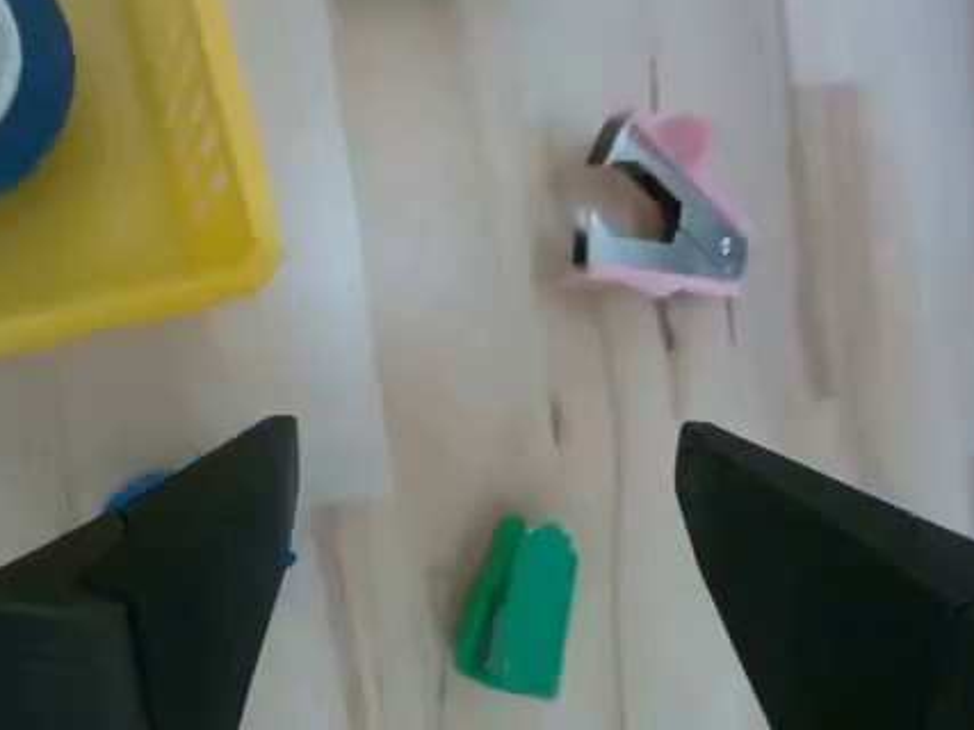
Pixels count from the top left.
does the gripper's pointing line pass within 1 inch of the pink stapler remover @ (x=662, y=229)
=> no
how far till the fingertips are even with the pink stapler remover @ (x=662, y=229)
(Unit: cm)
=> 9.0 centimeters ahead.
